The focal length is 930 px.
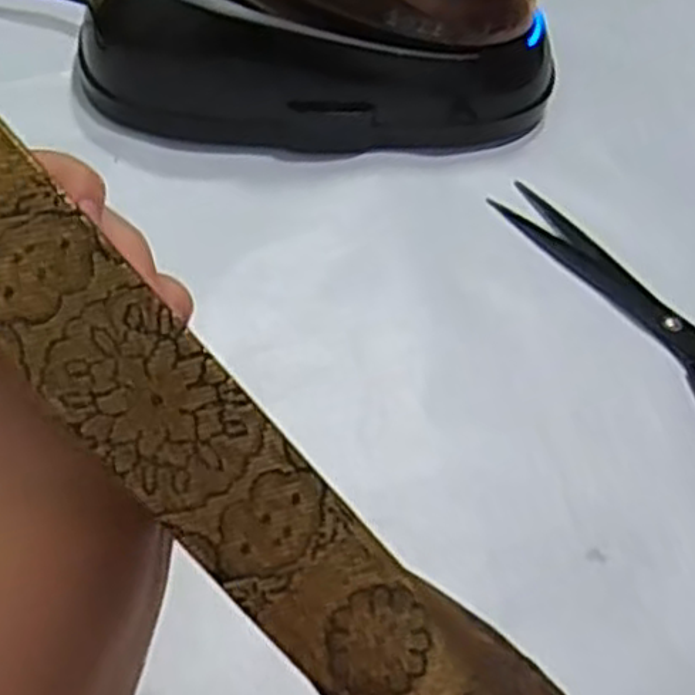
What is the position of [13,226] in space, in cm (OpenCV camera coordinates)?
(-4.4, -1.6, 11.9)

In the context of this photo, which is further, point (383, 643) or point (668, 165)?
point (668, 165)

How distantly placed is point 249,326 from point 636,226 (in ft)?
0.838

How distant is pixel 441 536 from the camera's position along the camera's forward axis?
0.449 meters

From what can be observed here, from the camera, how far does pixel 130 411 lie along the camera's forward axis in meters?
0.126

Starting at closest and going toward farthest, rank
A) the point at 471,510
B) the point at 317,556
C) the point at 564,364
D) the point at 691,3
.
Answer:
the point at 317,556 < the point at 471,510 < the point at 564,364 < the point at 691,3

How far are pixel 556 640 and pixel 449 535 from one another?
0.062 metres

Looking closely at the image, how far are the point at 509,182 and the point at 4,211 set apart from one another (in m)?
0.493

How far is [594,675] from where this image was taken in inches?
16.69

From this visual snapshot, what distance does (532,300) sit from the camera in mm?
529

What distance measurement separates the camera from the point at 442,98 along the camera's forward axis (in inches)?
24.00

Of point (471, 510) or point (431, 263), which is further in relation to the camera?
point (431, 263)

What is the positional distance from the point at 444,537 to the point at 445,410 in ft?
0.210

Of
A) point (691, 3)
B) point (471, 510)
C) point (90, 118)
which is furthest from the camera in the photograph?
point (691, 3)

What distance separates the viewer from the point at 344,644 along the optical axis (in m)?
0.138

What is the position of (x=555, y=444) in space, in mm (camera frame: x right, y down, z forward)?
(102, 47, 478)

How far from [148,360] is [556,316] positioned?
1.384ft

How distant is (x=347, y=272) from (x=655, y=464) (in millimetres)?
184

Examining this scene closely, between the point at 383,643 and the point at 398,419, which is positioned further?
the point at 398,419

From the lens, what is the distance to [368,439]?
1.523 feet

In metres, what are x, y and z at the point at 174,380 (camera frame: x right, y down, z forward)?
(-0.024, 0.004, 0.128)

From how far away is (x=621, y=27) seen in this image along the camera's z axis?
0.682 metres

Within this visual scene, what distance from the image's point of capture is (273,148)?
569mm
